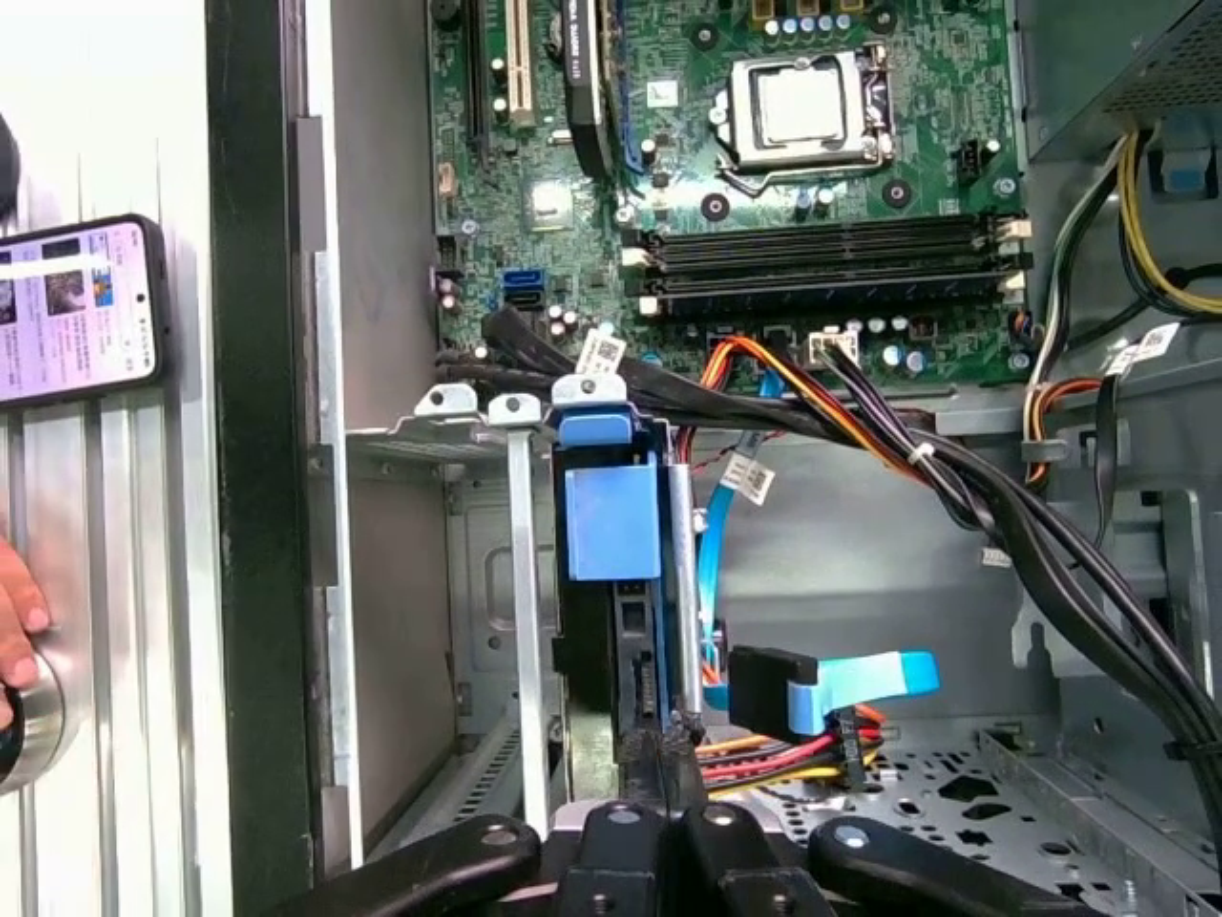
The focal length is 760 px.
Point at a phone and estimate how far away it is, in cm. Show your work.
Pixel: (83, 287)
Endpoints: (73, 225), (88, 396)
Size in the image = √((88 - 73)² + (396 - 225)²) = 172 px
Physical size ≈ 7.9 cm
Depth = focal length · physical size / size in the image = 760 · 7.9 / 172 = 34.9 cm
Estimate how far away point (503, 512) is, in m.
0.332
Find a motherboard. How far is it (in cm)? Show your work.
Pixel: (673, 176)
Endpoints: (436, 193), (1020, 193)
Size in the image = 1020 - 436 = 584 px
Physical size ≈ 24.2 cm
Depth = focal length · physical size / size in the image = 760 · 24.2 / 584 = 31.5 cm
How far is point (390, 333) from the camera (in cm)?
26.3
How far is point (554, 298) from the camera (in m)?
0.318
